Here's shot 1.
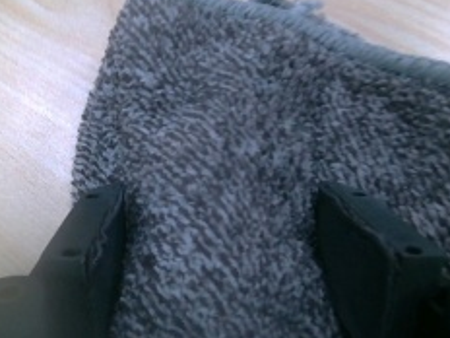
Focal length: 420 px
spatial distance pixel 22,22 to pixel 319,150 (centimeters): 10.6
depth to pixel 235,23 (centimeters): 11.9
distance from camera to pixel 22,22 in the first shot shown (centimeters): 13.8
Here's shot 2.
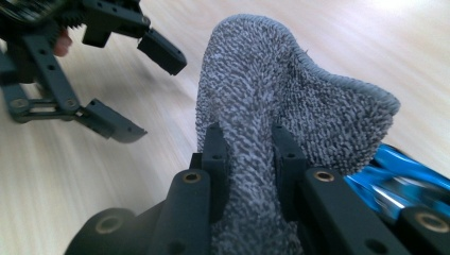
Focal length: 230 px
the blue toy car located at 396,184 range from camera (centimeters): 14.5
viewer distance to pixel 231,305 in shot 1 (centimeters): 8.6
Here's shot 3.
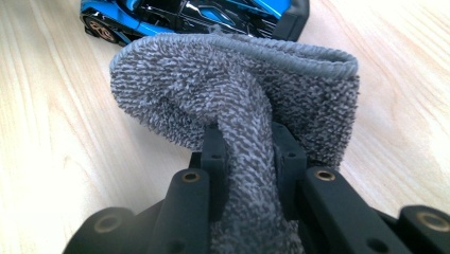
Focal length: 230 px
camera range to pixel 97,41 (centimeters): 16.4
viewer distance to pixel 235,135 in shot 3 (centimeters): 8.1
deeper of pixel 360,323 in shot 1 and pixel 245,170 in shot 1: pixel 245,170 in shot 1
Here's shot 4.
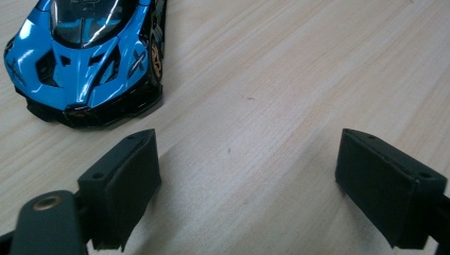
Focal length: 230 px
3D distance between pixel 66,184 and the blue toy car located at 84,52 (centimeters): 6.5
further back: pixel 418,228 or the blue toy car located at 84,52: blue toy car located at 84,52
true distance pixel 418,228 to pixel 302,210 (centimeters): 4.1
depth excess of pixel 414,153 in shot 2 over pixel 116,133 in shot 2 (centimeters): 2.7
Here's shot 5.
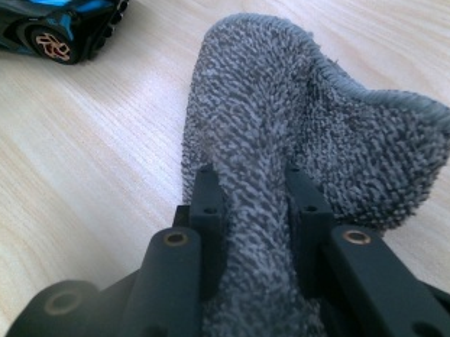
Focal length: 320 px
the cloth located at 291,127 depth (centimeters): 9.6
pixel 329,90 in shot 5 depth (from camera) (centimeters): 9.9
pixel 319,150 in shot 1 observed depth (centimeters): 10.4
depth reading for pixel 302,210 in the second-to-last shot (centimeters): 9.7
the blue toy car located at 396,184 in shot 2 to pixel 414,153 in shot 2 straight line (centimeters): 5.7
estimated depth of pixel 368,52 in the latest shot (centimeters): 15.8
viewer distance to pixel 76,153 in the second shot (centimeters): 20.0
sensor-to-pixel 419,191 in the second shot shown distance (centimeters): 14.0
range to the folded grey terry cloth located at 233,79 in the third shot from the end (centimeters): 8.9
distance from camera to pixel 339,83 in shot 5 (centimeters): 9.8
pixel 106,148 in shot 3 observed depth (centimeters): 13.4
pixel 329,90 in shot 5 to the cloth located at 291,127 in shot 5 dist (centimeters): 1.8
